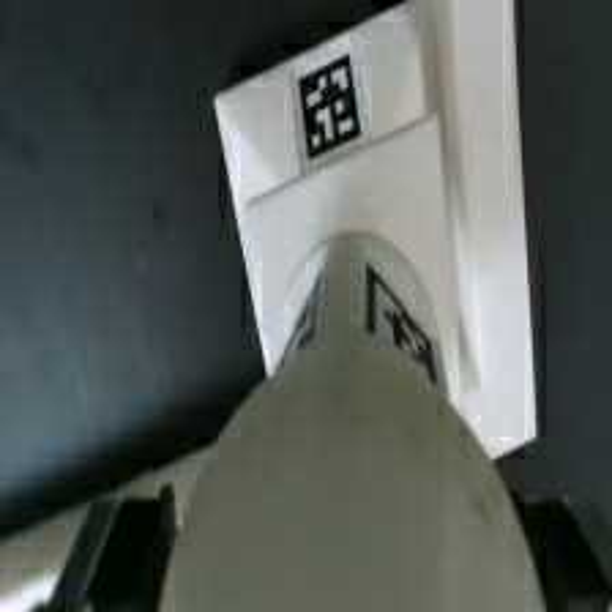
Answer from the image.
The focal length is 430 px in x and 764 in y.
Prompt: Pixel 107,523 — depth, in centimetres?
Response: Roughly 8.9 cm

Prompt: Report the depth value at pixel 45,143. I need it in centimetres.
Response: Roughly 18.2 cm

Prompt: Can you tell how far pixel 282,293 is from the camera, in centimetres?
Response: Roughly 12.9 cm

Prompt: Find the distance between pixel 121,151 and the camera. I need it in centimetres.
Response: Roughly 18.3 cm

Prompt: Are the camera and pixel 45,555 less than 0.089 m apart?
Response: No

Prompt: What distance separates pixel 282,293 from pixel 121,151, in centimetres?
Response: Roughly 9.6 cm

